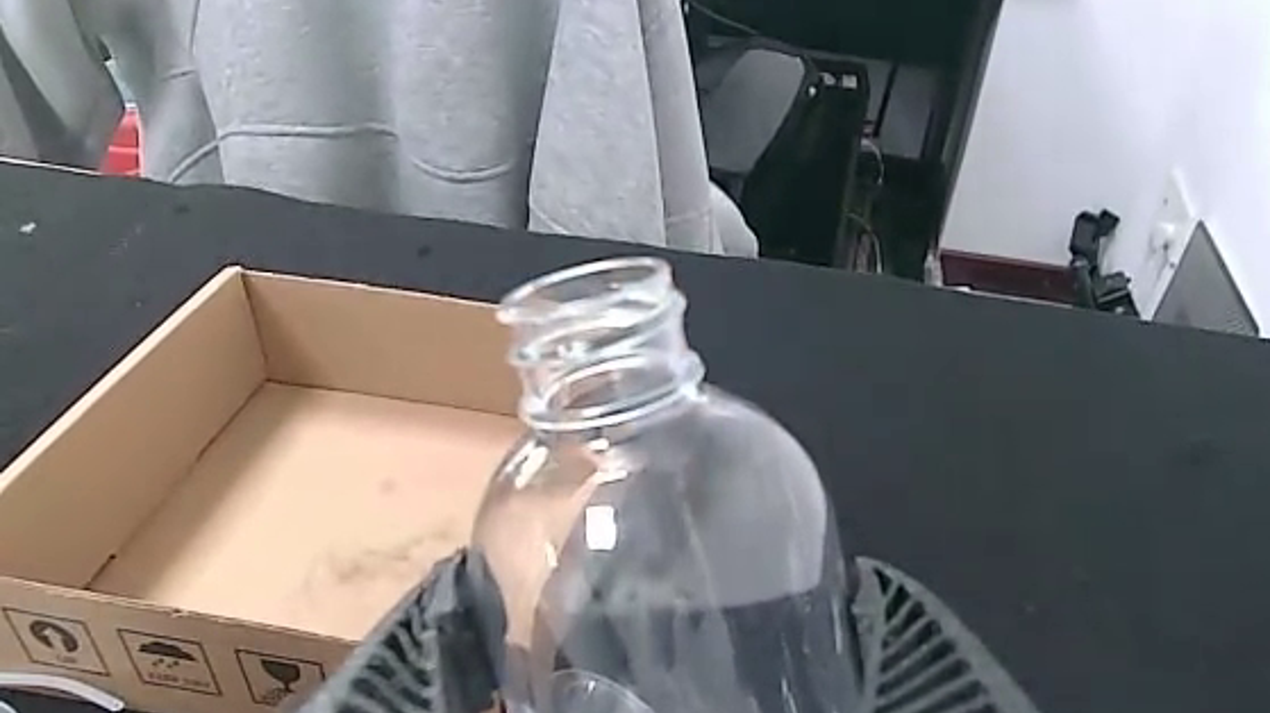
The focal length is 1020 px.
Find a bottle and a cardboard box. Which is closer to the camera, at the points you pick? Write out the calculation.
Bottle: at (659, 532), depth ≈ 11.9 cm
Cardboard box: at (255, 484), depth ≈ 36.8 cm
Comparison: 11.9 < 36.8
Answer: bottle
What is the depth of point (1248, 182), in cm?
130.7
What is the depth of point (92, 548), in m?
0.323
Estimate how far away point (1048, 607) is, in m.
0.344
